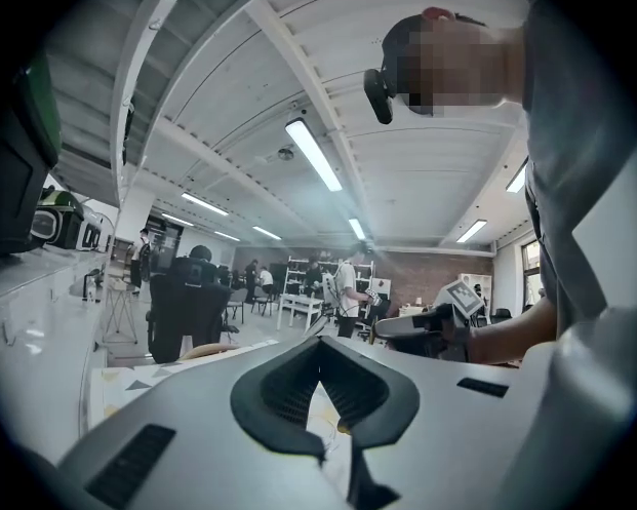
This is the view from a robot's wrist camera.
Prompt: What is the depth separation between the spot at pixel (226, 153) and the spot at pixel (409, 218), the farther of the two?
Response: My estimate is 3.9 feet.

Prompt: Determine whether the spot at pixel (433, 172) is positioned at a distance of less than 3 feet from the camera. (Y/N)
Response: N

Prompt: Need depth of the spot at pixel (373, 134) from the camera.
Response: 5.0 feet.

